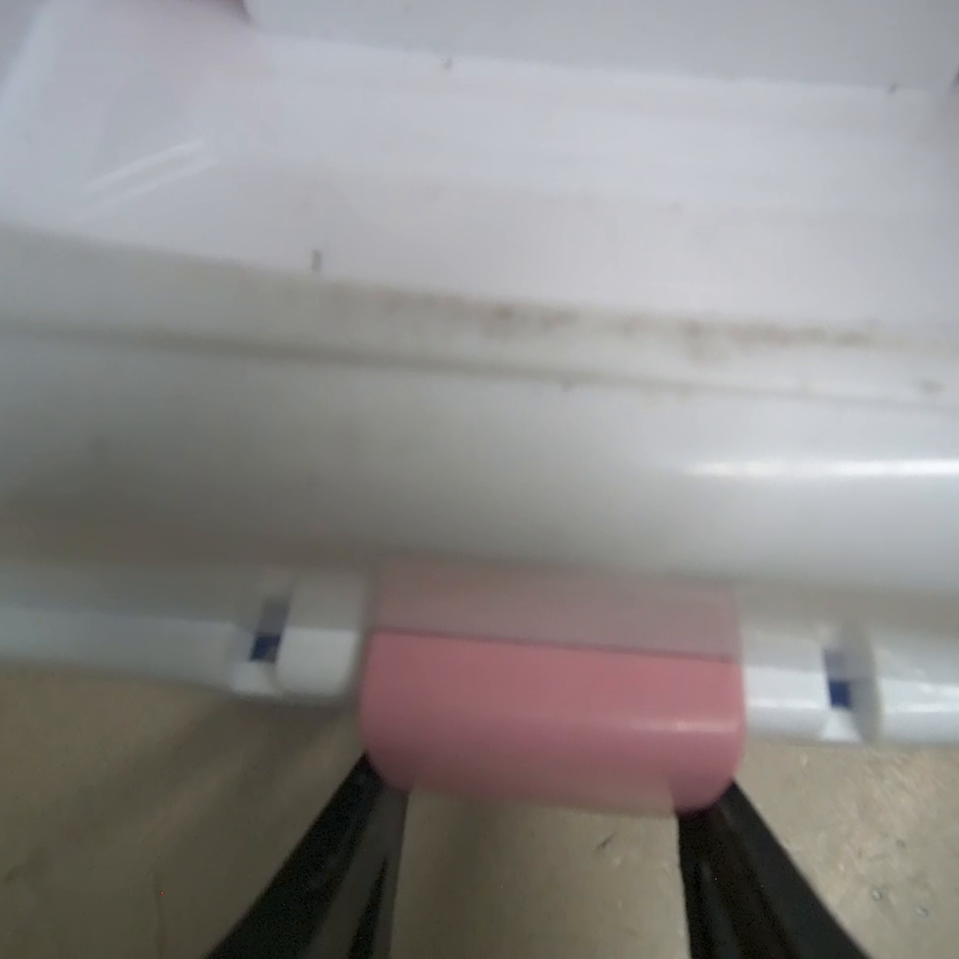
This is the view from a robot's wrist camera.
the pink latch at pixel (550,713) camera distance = 0.066 m
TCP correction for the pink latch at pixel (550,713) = right 0.002 m, up 0.032 m
